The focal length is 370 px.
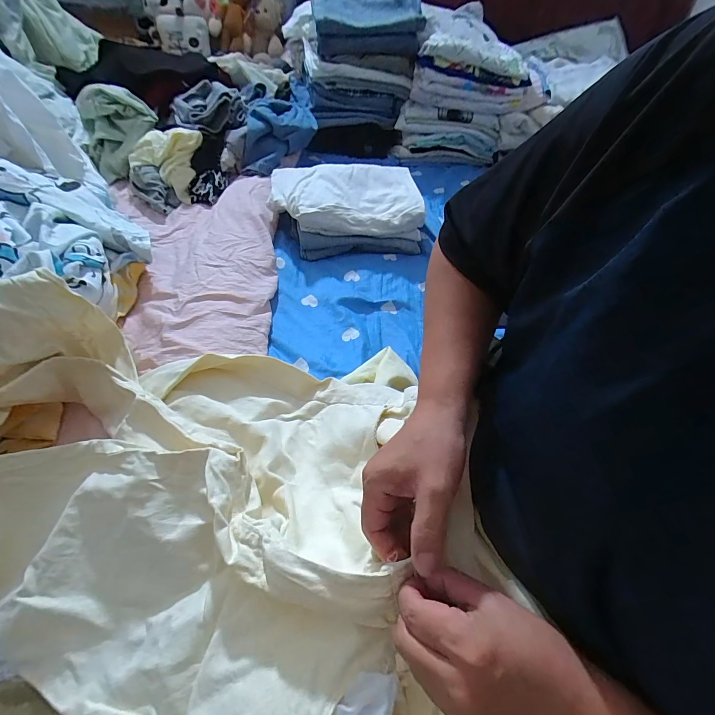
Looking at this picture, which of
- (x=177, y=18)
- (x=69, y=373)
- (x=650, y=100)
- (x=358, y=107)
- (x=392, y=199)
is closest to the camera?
(x=650, y=100)

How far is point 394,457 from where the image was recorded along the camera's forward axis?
0.272 m

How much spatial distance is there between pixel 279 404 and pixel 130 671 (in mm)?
285

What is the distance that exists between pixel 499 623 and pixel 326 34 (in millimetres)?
1128

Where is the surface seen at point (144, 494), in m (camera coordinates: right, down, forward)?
(-0.213, 0.137, 0.372)

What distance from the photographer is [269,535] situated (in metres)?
0.315

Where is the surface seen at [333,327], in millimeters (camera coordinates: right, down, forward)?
(-41, -52, 633)

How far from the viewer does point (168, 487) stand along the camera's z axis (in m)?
0.378

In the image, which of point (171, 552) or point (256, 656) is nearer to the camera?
point (256, 656)

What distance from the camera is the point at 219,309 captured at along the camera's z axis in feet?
1.893

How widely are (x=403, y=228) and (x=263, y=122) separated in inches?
17.59

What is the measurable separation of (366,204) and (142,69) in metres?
0.785

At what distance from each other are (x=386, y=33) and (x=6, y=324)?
983 mm

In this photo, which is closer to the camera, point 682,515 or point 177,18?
point 682,515

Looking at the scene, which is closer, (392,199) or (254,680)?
(254,680)

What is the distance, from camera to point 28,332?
0.405m

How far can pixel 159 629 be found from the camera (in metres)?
0.338

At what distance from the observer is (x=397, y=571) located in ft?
0.853

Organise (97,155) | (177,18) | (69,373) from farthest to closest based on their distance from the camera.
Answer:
(177,18), (97,155), (69,373)

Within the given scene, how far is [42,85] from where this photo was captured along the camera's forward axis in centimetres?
94.4

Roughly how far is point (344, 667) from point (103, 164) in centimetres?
104.2

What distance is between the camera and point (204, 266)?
0.651 m

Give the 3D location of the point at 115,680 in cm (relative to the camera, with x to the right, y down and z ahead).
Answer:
(-21.6, 28.8, 33.2)
